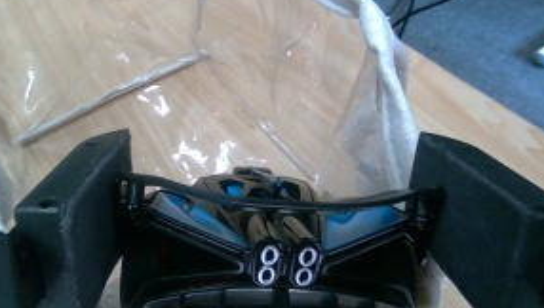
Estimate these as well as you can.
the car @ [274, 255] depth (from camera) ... 8 centimeters
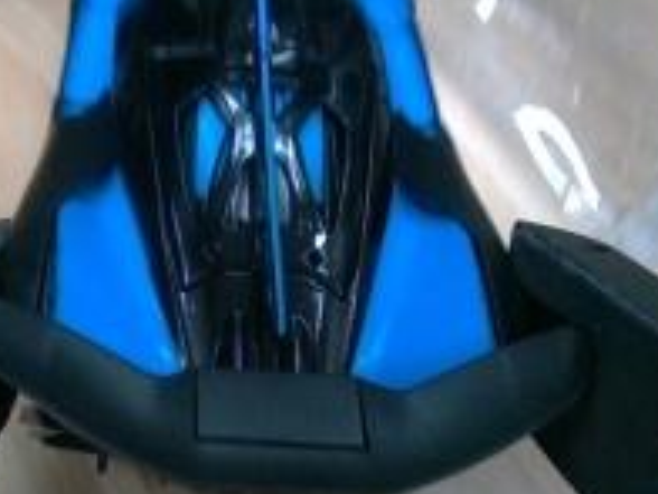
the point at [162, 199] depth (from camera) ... 8 centimeters
